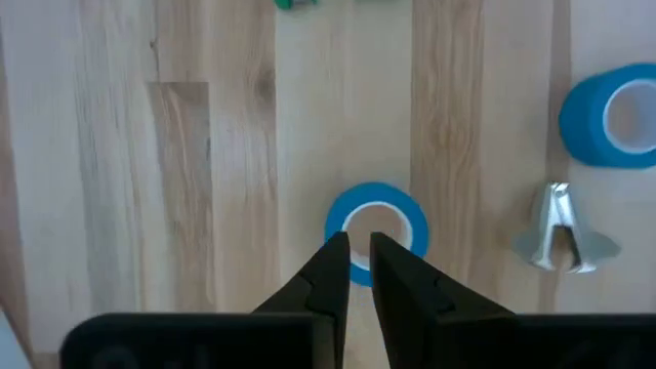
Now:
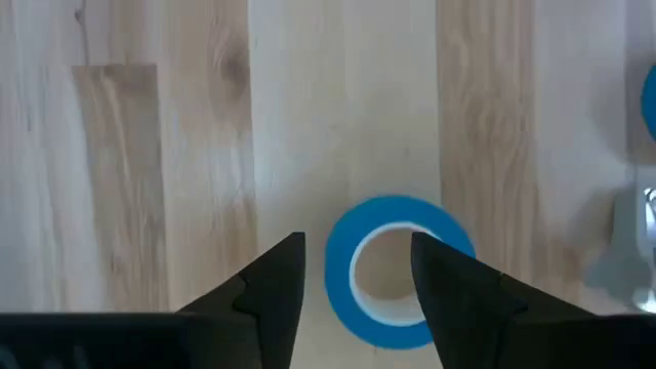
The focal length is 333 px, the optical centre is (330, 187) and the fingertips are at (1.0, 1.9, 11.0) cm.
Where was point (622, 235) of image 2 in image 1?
[535, 217]
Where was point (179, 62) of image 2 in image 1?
[224, 80]
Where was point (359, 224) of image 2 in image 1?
[349, 202]
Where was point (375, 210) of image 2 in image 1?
[361, 192]
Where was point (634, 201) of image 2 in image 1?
[544, 193]
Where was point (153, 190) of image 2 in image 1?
[204, 174]
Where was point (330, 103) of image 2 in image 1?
[332, 113]
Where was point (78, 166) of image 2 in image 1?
[151, 156]
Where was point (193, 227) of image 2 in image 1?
[232, 201]
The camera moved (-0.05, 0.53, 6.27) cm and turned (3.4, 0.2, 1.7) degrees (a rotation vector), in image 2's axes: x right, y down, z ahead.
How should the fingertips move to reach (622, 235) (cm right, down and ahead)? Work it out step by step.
In image 1: (535, 217)
Lens distortion: small
Corrected for the turn = (535, 217) rotated by (-3.4, -0.2, -1.7) degrees = (536, 231)
Disparity in x = 536 − 622 = -86 px
Pixels from centre = 536 − 330 = 206 px
Depth = (focal length × move right − pixels from centre × move ahead) / disparity = (333 × (-0.05) − 206 × 6.27) / (-86) = (-16.65 − 1291.62) / (-86) = -1308.27 / (-86) = 15.2 cm
Right of the camera ≈ 13.6 cm
Down from the camera ≈ 2.2 cm
From the fingertips = (right, down, depth) − fingertips = (13.6, 2.2, 15.2) − (1.0, 1.9, 11.0) = (12.6, 0.3, 4.2) cm
Between the fingers? no
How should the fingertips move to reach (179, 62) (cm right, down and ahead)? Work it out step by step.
In image 1: (224, 80)
Lens distortion: small
Corrected for the turn = (224, 80) rotated by (-3.4, -0.2, -1.7) degrees = (222, 104)
Disparity in x = 222 − 179 = 43 px
Pixels from centre = 222 − 330 = -108 px
Depth = (focal length × move right − pixels from centre × move ahead) / disparity = (333 × (-0.05) − (-108) × 6.27) / 43 = (-16.65 − (-677.16)) / 43 = 660.51 / 43 = 15.4 cm
Right of the camera = (x − centre x) × depth / focal length = (179 − 330) × 15.4 / 333 = -7.0 cm
Down from the camera = (y − centre y) × depth / focal length = (62 − 187) × 15.4 / 333 = -5.8 cm
From the fingertips = (right, down, depth) − fingertips = (-7.0, -5.8, 15.4) − (1.0, 1.9, 11.0) = (-8.0, -7.7, 4.4) cm
Between the fingers? no
